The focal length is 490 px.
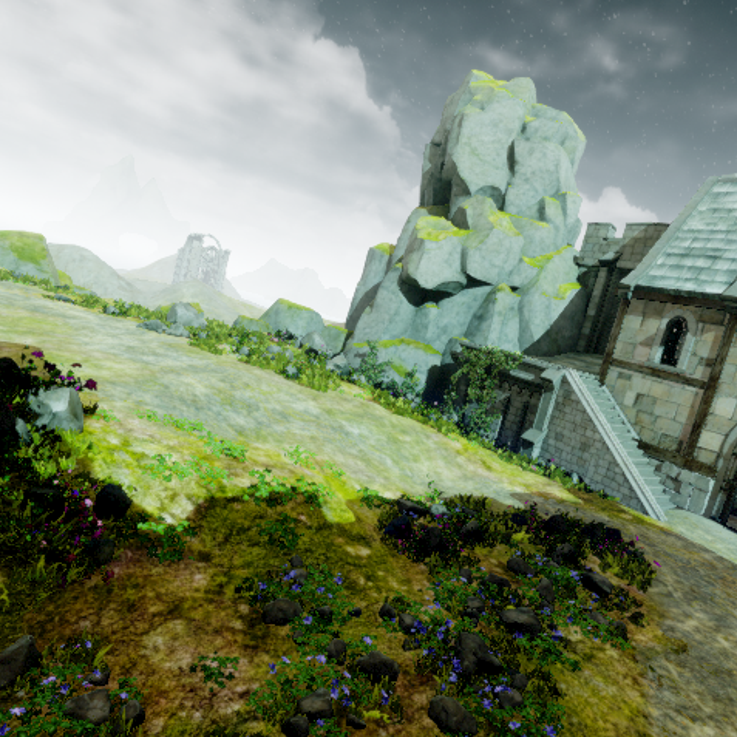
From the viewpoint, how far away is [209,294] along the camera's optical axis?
6915cm

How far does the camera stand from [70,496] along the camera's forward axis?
651 cm

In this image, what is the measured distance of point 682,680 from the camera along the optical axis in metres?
6.92

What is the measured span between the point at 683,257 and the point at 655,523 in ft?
34.8

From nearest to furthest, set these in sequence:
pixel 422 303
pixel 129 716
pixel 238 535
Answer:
pixel 129 716 < pixel 238 535 < pixel 422 303

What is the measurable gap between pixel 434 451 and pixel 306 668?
410 inches

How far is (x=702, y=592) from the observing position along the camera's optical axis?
10229 mm

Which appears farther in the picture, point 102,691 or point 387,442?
point 387,442

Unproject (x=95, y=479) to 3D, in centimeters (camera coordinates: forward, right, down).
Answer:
(702, -371, 153)

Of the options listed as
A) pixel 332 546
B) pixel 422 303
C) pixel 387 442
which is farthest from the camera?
pixel 422 303

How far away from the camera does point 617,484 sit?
16.1 m

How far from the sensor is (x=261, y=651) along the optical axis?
5762mm

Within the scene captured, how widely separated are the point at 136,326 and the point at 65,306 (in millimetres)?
3161

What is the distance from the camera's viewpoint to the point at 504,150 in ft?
90.3

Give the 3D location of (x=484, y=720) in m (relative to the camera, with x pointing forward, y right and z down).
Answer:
(5.23, 1.27, 3.84)

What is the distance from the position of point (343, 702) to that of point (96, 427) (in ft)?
19.1

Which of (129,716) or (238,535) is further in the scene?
(238,535)

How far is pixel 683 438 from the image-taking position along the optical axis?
668 inches

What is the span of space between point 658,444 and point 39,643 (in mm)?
18773

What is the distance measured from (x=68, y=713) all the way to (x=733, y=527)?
1859 centimetres

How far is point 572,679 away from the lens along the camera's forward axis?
21.1ft

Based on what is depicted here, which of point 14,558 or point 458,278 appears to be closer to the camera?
point 14,558

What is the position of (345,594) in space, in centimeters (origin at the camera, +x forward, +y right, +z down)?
(725, -32, 333)
